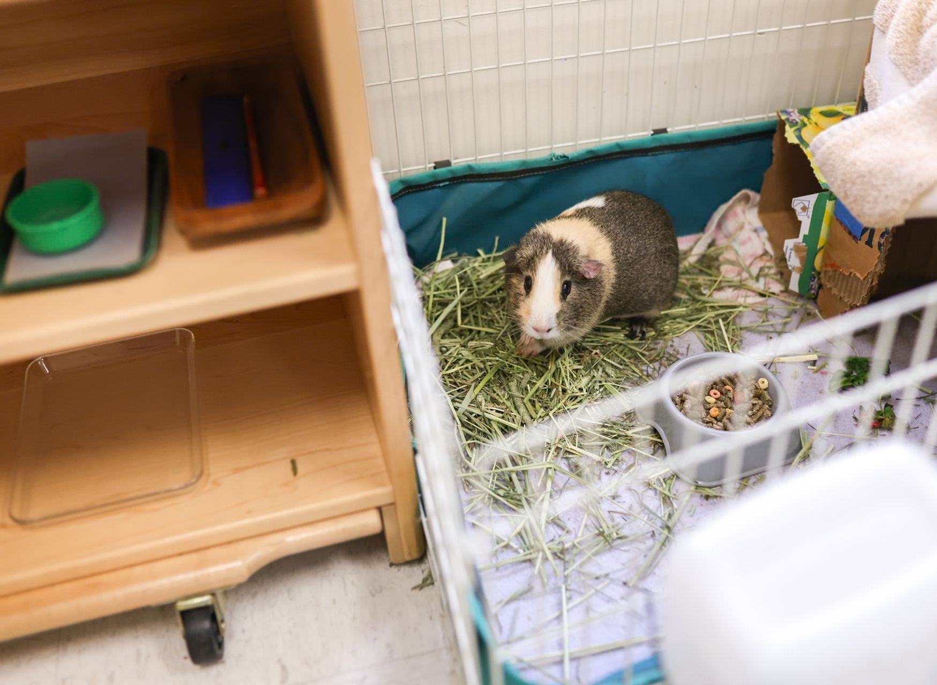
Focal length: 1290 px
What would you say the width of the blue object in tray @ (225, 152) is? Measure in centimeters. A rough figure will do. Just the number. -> 6
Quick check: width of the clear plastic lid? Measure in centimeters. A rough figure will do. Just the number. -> 25
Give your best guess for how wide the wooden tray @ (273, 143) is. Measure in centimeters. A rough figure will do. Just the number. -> 18
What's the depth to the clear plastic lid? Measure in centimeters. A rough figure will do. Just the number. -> 184
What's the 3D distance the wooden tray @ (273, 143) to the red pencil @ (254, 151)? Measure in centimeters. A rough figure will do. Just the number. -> 4
